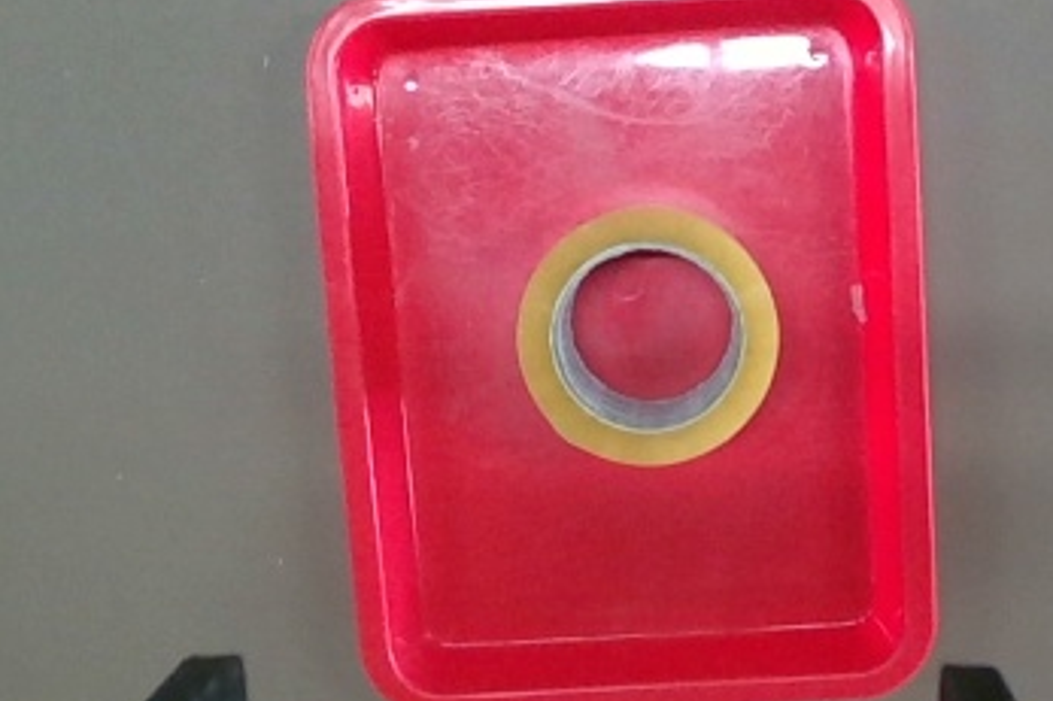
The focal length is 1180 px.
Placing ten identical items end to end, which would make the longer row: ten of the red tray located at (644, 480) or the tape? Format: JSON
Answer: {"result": "the red tray"}
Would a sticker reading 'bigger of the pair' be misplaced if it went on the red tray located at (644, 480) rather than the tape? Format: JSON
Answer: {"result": "no"}
